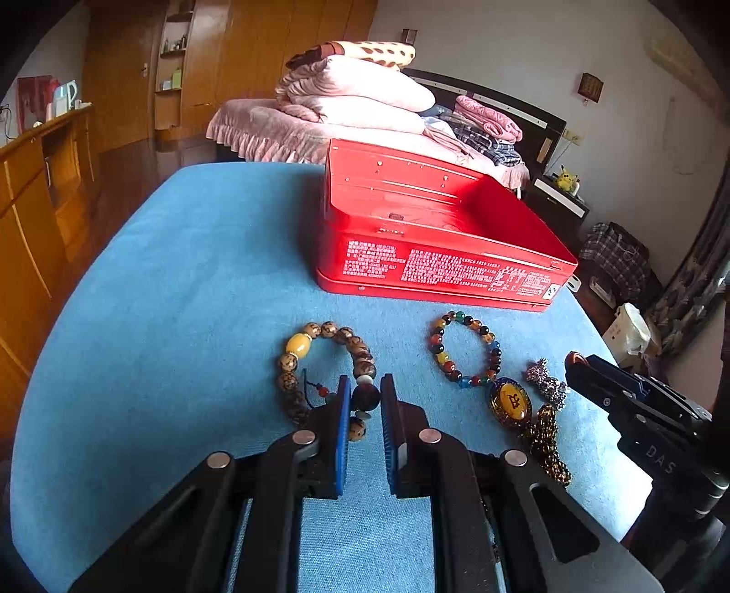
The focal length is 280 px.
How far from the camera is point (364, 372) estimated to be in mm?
134

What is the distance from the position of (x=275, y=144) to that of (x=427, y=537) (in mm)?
1340

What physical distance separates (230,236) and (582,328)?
409mm

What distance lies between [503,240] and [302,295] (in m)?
0.29

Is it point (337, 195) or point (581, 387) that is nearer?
point (581, 387)

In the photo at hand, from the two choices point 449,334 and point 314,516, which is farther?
point 449,334

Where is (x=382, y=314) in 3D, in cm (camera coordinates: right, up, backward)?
(1.3, -0.2, -21.0)

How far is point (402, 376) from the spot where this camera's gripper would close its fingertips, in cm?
5.2

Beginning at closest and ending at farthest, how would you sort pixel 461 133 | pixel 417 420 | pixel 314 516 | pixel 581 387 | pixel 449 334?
pixel 417 420 → pixel 314 516 → pixel 581 387 → pixel 449 334 → pixel 461 133

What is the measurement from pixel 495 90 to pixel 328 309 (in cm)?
288.3

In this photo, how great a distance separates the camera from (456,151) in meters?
1.25

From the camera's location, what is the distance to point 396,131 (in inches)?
45.50

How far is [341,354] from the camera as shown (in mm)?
178

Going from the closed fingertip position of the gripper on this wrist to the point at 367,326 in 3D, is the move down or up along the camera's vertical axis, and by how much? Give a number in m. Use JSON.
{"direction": "up", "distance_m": 0.024}

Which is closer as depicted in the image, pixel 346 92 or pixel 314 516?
pixel 314 516

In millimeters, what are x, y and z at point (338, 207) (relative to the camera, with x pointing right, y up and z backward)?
(-17, 66, -169)

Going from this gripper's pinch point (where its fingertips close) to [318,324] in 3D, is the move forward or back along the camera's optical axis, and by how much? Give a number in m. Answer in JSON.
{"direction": "forward", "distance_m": 0.059}

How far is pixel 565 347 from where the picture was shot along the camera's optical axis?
234 mm

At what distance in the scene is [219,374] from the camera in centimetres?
14.8

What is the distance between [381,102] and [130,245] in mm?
1225

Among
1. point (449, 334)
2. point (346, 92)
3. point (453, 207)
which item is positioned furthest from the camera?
point (346, 92)

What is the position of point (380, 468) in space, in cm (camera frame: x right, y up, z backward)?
(0.8, -8.3, -13.1)

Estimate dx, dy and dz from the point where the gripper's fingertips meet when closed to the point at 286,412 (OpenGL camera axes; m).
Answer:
(-0.043, -0.021, -0.012)

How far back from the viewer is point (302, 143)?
924 mm

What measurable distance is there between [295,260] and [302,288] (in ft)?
0.12

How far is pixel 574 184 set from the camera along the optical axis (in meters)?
1.52

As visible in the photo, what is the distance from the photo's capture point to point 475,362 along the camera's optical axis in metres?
0.20
